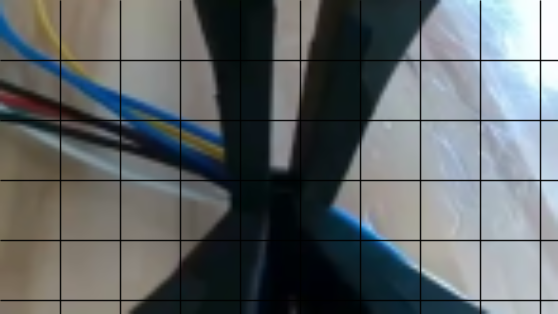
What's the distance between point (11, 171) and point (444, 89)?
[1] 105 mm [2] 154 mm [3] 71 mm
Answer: [2] 154 mm
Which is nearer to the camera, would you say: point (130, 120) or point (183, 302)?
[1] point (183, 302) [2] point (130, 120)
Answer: [1] point (183, 302)
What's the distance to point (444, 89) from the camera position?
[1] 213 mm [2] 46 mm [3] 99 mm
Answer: [1] 213 mm
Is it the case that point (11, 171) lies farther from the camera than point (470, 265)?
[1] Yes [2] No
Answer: [2] No
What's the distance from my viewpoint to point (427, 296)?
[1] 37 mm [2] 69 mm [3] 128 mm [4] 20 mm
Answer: [2] 69 mm
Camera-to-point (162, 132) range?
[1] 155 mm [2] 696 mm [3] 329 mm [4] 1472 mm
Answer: [1] 155 mm
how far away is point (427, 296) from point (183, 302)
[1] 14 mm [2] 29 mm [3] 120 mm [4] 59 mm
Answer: [2] 29 mm
